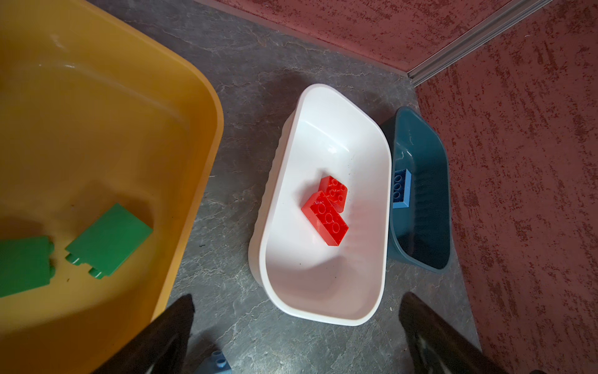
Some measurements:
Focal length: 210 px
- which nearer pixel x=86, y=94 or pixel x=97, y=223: Pixel x=97, y=223.
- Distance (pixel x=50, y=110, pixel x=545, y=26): 75.6 cm.
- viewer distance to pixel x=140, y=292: 17.4 cm.
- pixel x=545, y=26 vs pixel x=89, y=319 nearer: Pixel x=89, y=319.
